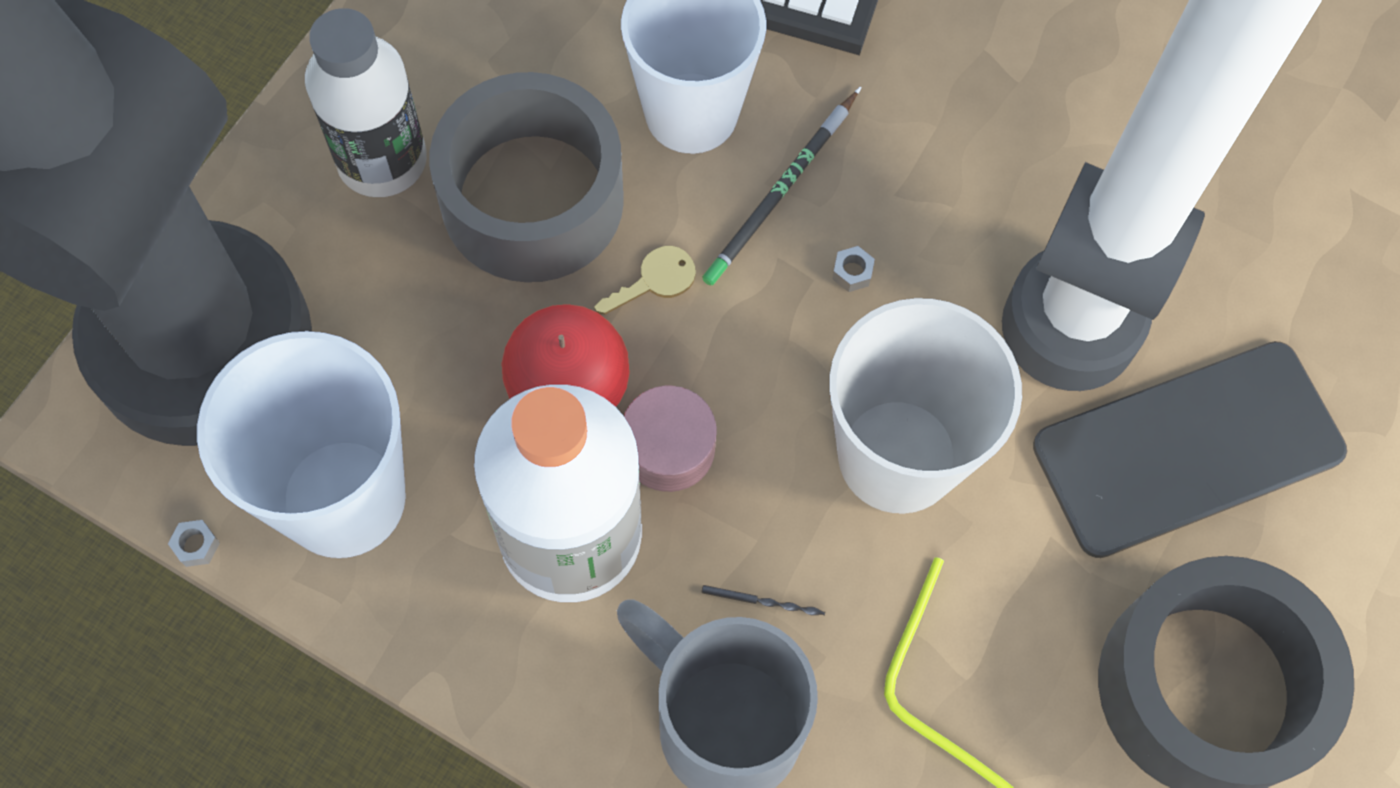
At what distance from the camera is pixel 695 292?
861mm

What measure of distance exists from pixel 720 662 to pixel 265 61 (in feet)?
3.68

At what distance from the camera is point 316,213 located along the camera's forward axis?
0.87 meters

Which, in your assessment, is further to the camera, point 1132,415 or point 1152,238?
point 1132,415

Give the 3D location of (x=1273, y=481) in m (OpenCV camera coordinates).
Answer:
(0.283, 0.043, 0.821)

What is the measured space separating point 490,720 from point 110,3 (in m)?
1.21

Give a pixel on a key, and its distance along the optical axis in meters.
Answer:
(656, 278), 0.859 meters

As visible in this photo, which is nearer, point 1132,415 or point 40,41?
point 40,41

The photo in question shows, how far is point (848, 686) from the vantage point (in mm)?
789

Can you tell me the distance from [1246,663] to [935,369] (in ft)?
0.67

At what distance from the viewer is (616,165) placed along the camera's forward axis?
83.2 centimetres

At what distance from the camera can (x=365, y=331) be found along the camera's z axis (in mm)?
850

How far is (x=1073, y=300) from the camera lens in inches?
30.98

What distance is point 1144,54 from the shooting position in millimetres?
917

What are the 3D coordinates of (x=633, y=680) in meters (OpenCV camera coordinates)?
(-0.031, 0.135, 0.788)

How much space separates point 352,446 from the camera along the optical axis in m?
0.82

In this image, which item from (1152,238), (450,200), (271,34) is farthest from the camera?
(271,34)

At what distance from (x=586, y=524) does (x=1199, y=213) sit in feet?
1.00
